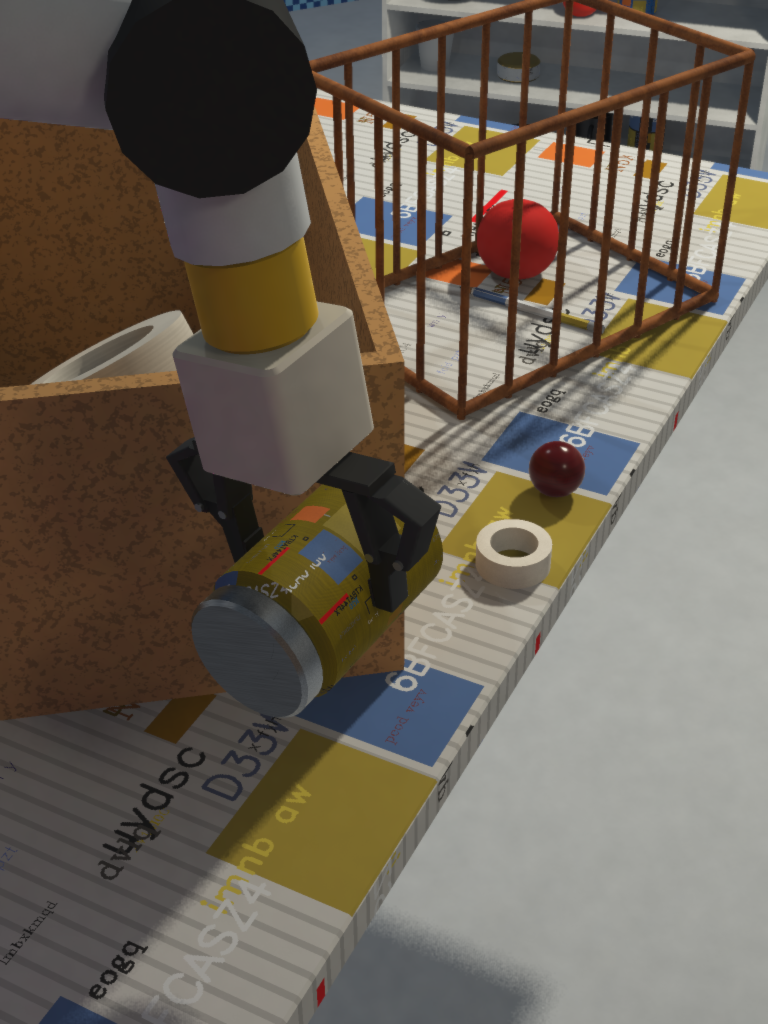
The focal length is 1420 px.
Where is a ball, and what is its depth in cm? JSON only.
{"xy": [556, 469], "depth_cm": 98.0}
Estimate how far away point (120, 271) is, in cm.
109.9
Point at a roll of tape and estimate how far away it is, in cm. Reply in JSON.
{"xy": [509, 566], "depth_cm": 91.6}
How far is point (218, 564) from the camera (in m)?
0.793
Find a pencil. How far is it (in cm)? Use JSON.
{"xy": [533, 309], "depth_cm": 120.9}
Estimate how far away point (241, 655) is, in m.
0.631
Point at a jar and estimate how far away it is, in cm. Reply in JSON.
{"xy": [298, 609], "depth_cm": 61.7}
